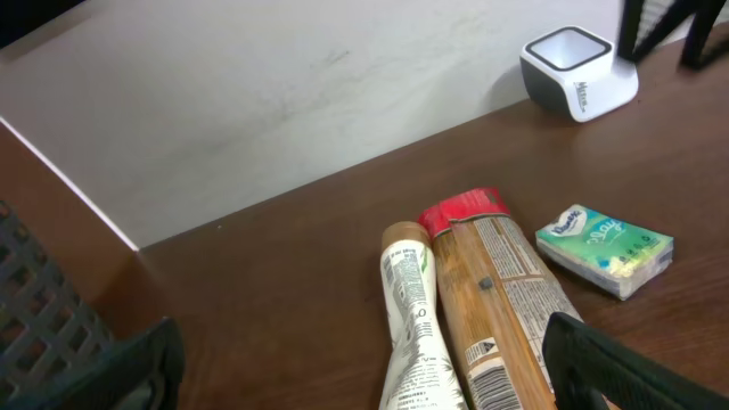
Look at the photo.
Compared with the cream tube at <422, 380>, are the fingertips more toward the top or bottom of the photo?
top
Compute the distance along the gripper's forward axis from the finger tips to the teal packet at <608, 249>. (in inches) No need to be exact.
roughly 6 inches
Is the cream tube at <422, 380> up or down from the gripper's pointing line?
down
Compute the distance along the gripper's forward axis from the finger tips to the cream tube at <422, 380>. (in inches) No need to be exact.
roughly 3 inches
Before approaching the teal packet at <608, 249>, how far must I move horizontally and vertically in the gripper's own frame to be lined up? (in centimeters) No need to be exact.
right 17 centimeters, down 7 centimeters
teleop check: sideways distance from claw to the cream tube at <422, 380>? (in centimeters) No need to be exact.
right 3 centimeters
